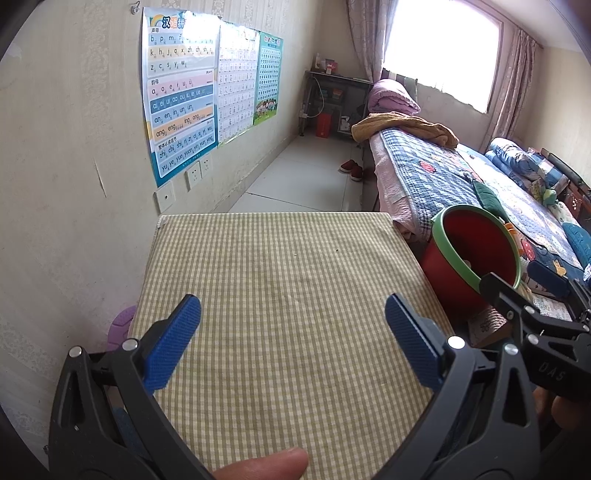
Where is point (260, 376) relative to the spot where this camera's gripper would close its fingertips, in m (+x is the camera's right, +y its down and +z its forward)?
(-0.044, 0.157, 0.124)

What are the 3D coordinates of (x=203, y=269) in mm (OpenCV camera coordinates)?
(-159, 67, 376)

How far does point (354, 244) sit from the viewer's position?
0.464 meters

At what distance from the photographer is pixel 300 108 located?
211.7 centimetres

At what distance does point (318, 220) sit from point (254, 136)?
1.017 metres

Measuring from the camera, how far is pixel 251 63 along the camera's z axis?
0.929 metres

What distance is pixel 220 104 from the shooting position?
838 mm

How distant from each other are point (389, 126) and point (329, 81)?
1311 millimetres

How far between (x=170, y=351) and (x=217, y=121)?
994 mm

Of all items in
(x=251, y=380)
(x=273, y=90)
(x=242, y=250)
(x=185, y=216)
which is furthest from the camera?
(x=273, y=90)

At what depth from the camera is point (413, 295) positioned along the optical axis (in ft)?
1.233

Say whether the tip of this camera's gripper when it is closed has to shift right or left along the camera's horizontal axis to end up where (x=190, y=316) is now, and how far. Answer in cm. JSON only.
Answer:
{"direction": "left", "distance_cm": 5.0}

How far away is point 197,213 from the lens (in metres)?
0.943

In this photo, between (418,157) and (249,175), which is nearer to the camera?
(418,157)

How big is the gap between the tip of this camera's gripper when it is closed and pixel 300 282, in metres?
0.256

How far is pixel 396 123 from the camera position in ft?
4.143

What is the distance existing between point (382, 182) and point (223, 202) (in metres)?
0.785

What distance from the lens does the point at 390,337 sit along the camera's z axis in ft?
1.019

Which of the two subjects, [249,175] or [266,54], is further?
[249,175]

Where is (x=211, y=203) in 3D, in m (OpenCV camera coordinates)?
(-0.399, -0.136, 1.046)

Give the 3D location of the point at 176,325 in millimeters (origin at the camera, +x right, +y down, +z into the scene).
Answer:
(-51, 40, 83)

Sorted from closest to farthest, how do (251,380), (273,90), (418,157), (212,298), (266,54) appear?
(251,380)
(212,298)
(418,157)
(266,54)
(273,90)

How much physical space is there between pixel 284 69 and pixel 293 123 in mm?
677

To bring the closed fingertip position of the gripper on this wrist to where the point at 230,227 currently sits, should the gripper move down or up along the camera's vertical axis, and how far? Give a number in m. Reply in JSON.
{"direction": "up", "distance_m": 0.043}

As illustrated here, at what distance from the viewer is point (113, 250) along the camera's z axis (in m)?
0.509

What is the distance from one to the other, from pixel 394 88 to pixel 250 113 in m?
1.515
